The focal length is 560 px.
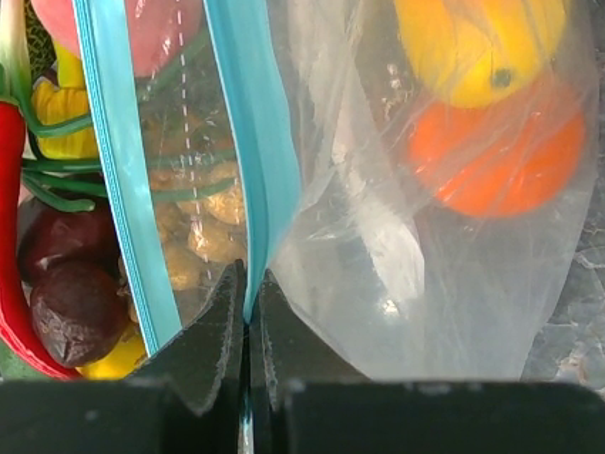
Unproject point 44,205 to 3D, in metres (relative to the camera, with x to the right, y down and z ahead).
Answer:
(-0.140, -0.011, 0.290)

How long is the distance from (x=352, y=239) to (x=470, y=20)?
0.384ft

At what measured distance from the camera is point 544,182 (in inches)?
11.49

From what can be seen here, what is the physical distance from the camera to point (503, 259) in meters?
0.31

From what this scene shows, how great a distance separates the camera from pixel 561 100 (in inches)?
10.92

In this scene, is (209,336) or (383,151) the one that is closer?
(209,336)

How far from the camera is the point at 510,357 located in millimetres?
329

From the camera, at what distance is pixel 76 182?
27.9 cm

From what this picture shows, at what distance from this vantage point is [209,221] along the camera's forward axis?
239 millimetres

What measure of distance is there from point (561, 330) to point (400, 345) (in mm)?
91

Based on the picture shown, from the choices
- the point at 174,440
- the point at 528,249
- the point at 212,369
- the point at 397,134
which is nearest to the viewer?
the point at 174,440

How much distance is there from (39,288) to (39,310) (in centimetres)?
1.1

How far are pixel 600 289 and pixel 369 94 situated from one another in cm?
15.9

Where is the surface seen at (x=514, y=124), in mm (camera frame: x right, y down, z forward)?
(101, -49, 273)

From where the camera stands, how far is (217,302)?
11.4 centimetres

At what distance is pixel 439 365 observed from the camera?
319 mm

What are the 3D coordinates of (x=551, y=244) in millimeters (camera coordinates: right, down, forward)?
(131, 9, 304)

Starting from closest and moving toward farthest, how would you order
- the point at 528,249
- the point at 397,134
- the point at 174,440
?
the point at 174,440 < the point at 397,134 < the point at 528,249

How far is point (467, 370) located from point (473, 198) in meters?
0.10

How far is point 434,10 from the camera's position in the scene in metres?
0.24

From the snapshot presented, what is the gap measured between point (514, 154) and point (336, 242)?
3.86 inches

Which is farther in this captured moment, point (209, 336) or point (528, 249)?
point (528, 249)

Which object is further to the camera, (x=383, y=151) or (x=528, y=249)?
(x=528, y=249)
